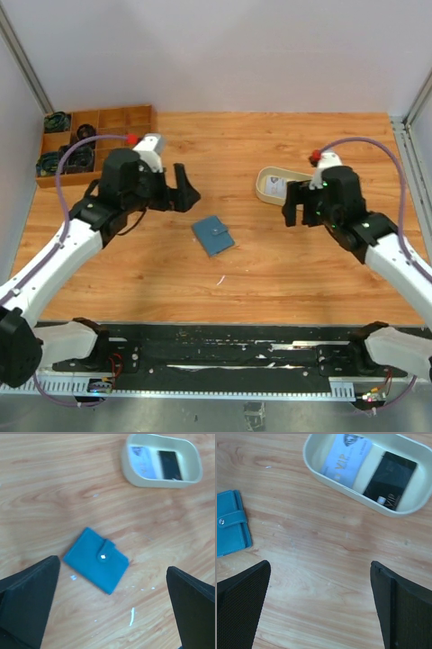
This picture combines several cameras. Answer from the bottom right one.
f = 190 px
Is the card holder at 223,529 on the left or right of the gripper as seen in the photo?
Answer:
Going by the photo, left.
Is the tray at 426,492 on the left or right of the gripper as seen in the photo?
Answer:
Going by the photo, right.
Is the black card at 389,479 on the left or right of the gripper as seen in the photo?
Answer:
Going by the photo, right.
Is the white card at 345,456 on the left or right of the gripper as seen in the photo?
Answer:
Going by the photo, right.
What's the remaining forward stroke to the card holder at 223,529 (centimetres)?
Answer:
Approx. 13.8 centimetres.
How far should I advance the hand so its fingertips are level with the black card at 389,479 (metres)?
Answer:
0.182 metres from the fingertips.
